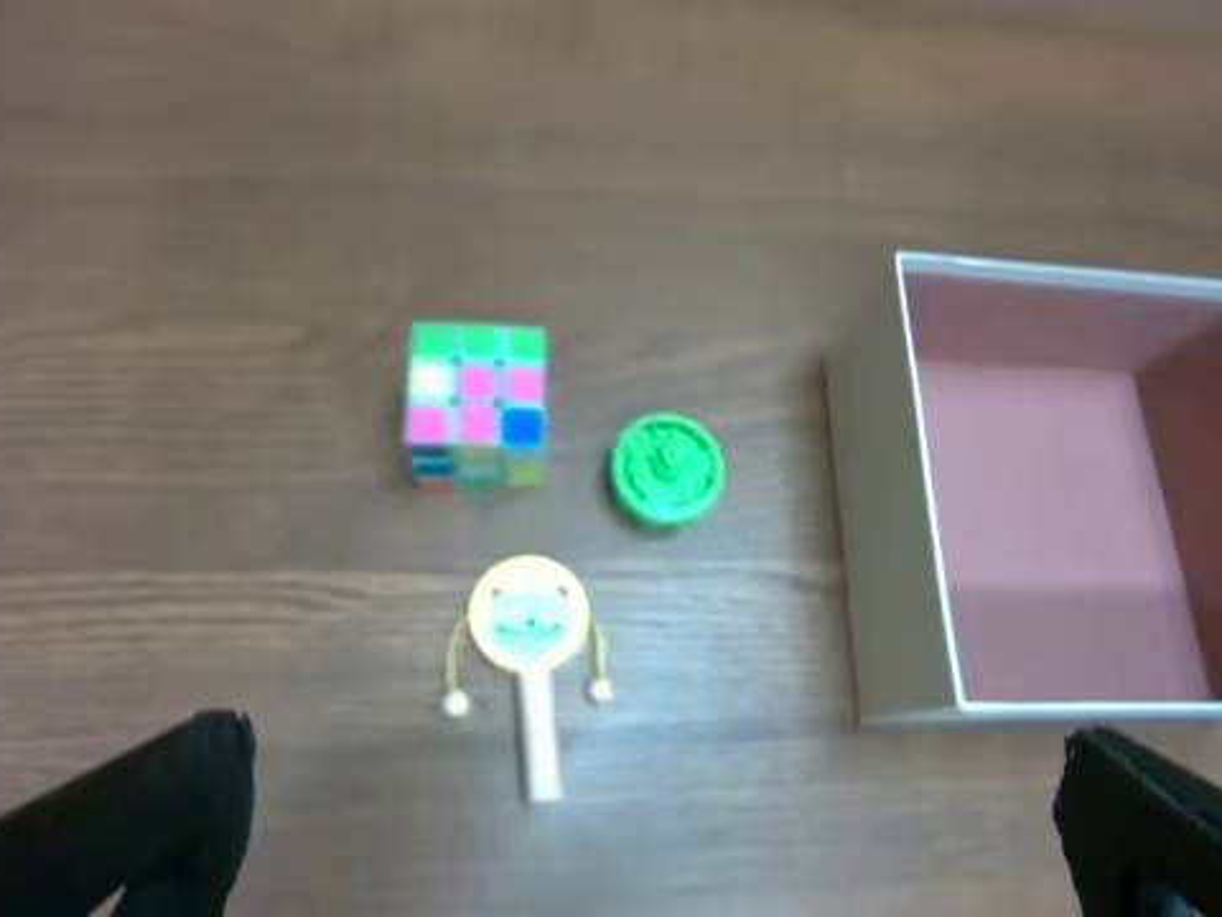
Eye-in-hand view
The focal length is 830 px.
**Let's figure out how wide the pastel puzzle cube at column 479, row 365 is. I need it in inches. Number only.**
2.2

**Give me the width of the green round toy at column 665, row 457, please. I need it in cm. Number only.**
5.2

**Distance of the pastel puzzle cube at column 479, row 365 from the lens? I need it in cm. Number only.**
34.6

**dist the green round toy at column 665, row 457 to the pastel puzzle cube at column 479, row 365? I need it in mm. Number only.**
94

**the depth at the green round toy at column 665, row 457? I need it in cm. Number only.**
38.3

